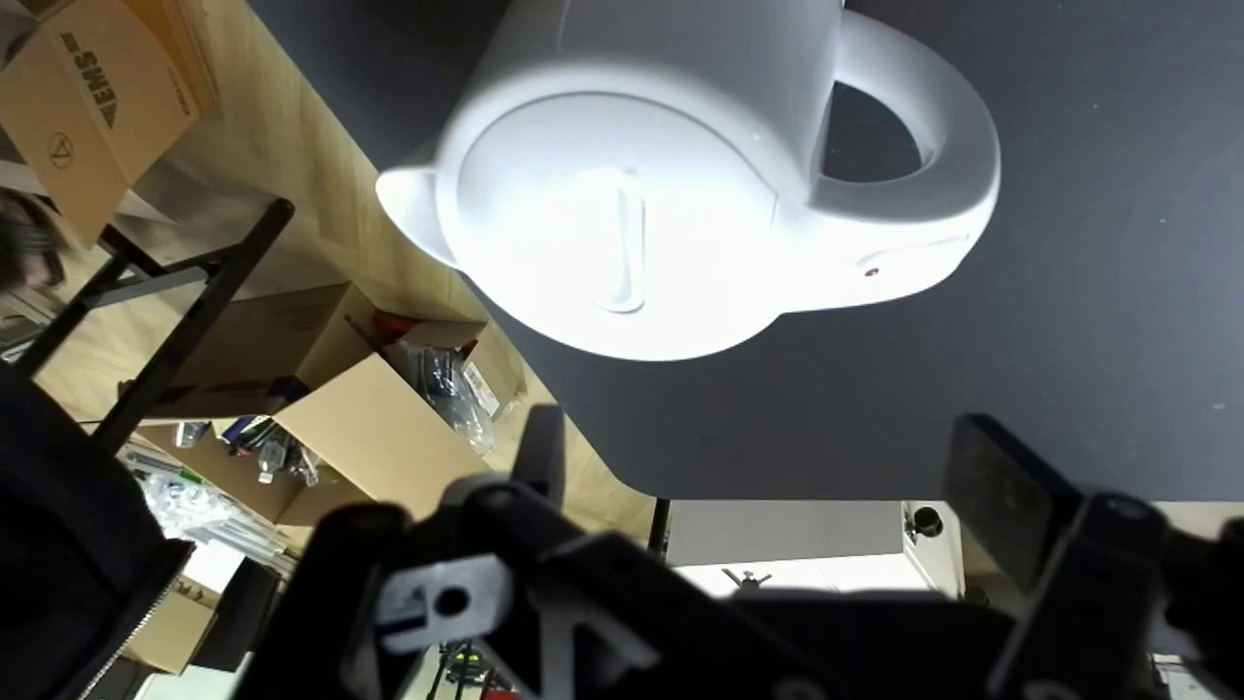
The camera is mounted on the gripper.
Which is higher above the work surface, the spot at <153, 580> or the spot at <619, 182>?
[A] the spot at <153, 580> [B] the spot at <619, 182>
A
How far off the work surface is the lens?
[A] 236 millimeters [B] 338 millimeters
B
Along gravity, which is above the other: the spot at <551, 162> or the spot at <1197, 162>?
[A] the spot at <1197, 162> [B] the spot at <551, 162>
B
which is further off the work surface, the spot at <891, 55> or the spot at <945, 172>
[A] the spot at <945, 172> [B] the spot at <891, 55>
A
